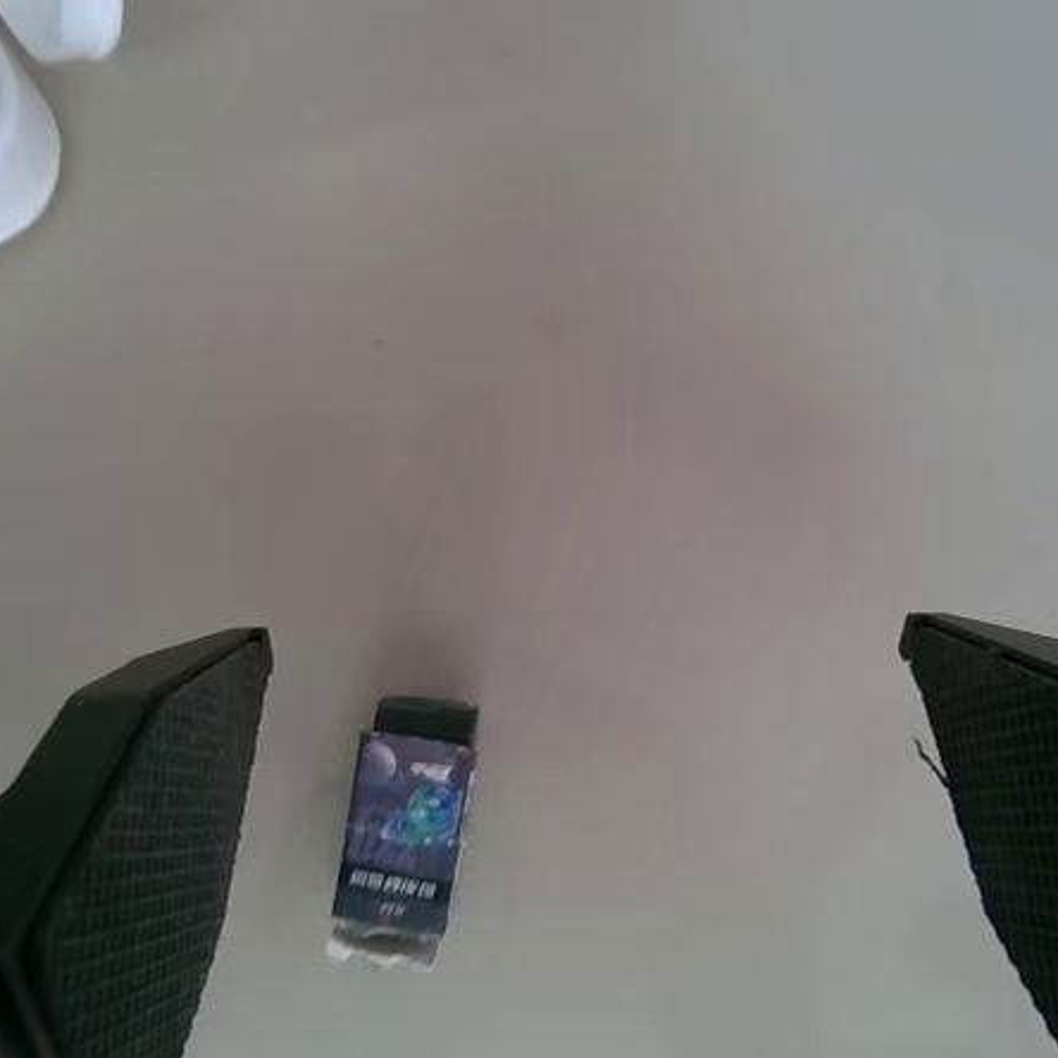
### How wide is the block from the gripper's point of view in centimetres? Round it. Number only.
2

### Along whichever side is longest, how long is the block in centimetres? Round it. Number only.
4

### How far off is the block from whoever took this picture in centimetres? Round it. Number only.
14

